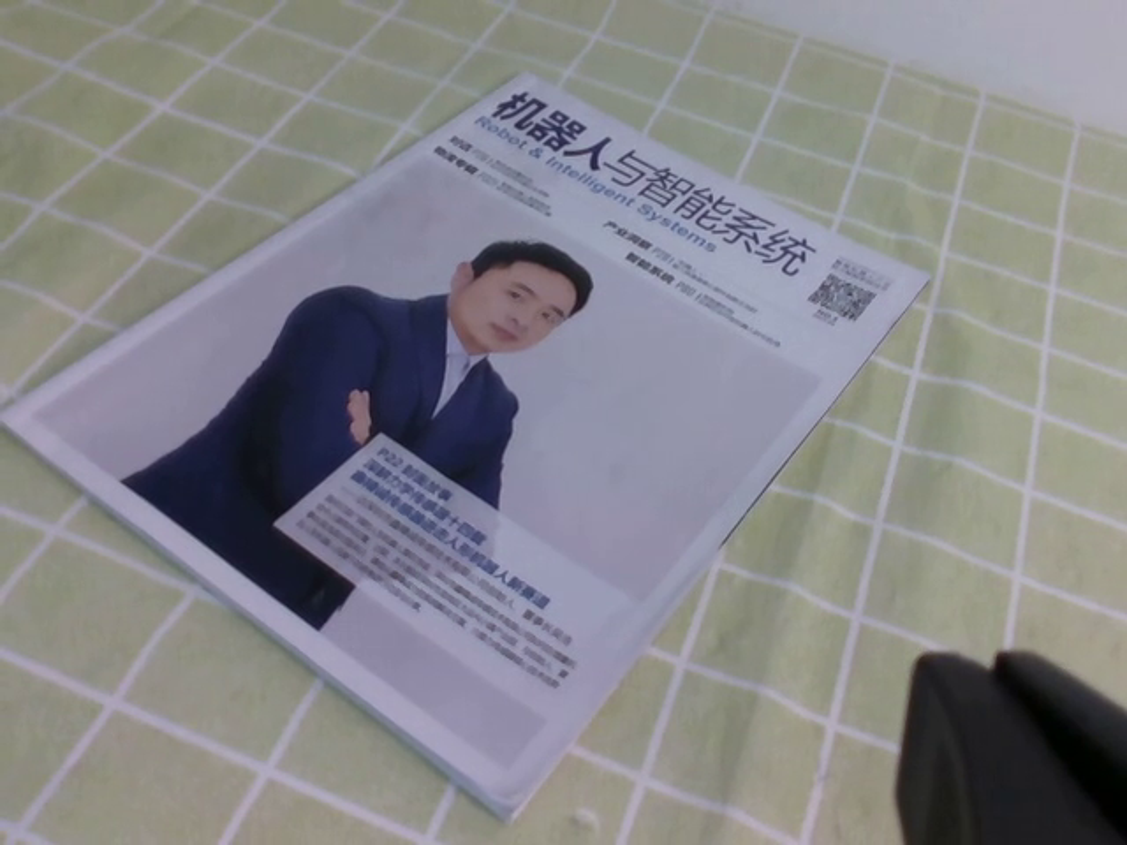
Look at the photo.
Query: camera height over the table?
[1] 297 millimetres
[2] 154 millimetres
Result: 1
